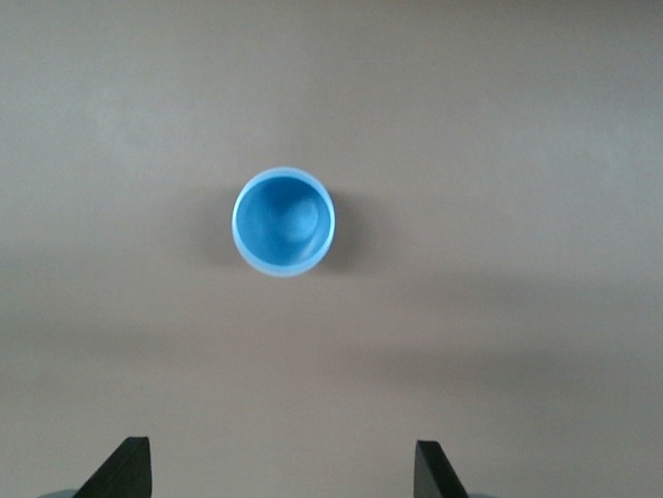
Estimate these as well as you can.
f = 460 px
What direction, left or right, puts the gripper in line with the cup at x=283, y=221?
left
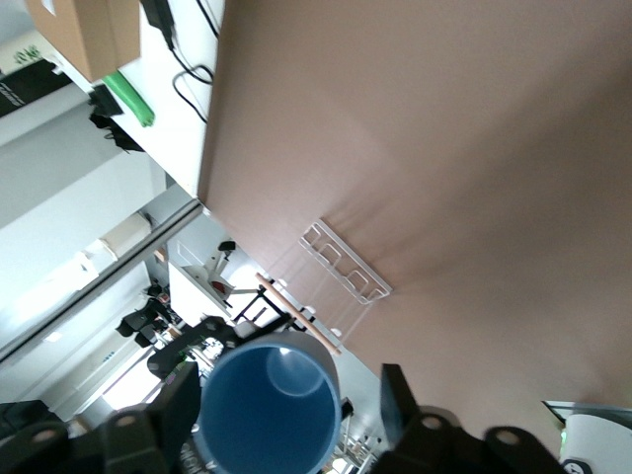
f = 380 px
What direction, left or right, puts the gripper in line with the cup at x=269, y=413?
left
